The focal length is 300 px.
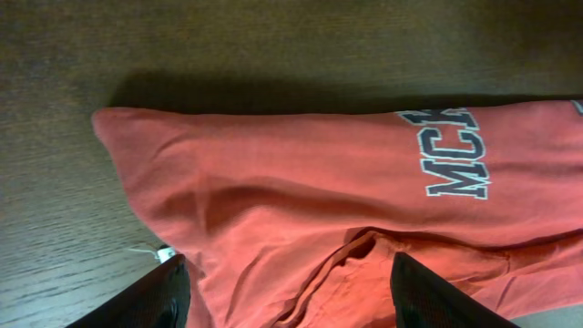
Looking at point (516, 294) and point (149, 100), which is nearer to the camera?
point (149, 100)

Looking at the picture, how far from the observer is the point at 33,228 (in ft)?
0.525

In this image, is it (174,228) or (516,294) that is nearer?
(174,228)

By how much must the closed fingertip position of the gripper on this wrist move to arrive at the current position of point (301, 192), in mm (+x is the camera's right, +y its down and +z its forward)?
(5, -18, 65)

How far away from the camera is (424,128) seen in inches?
6.80

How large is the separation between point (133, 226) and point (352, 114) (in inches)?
5.67

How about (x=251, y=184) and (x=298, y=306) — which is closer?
(x=251, y=184)

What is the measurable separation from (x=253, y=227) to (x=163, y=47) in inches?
3.94

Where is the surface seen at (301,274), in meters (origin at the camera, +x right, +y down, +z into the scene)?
(0.005, 0.067, 0.180)

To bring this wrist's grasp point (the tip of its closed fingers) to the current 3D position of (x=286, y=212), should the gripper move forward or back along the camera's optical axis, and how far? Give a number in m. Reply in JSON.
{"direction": "forward", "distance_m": 0.060}

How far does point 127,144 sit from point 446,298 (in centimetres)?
13.7

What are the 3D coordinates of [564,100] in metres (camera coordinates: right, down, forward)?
(0.186, -0.044, 0.201)

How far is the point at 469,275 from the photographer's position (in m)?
0.214

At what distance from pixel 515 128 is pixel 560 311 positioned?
0.213 meters

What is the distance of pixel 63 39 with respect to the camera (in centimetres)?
13.5

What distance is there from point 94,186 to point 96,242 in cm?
3.6

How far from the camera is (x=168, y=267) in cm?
8.2

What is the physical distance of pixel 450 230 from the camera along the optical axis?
0.195m

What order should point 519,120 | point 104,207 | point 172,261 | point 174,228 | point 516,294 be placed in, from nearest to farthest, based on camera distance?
point 172,261
point 174,228
point 104,207
point 519,120
point 516,294

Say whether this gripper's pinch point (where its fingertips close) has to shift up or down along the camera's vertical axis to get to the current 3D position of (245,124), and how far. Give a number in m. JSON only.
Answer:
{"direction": "up", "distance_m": 0.054}

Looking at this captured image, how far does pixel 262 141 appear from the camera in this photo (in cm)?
14.8

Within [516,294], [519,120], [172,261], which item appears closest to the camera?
[172,261]

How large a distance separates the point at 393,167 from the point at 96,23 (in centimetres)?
16.8

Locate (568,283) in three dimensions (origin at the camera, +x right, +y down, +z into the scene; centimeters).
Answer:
(23.7, 10.2, 25.2)

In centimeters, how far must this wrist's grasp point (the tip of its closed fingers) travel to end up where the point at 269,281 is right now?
8.4

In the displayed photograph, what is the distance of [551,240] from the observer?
23.0 cm

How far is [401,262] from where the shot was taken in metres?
0.088
